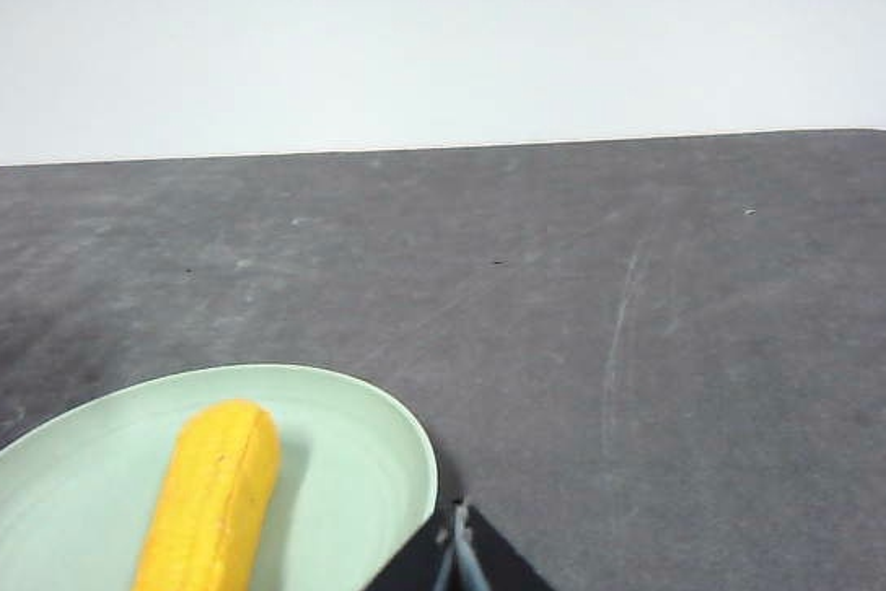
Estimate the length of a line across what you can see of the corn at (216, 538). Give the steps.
Actual size ≈ 3.8 cm
Endpoints: (152, 522), (258, 549)
Size in the image = √((258 − 152)² + (549 − 522)²) = 109 px
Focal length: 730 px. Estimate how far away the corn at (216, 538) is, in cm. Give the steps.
Distance from the camera = focal length × actual size ÷ size in the image = 730 × 3.8 ÷ 109 = 25.4 cm
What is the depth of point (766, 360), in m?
0.38
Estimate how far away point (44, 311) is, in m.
0.49
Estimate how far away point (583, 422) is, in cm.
35.1
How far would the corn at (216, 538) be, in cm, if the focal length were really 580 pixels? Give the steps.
Distance from the camera = focal length × actual size ÷ size in the image = 580 × 3.8 ÷ 109 = 20.2 cm
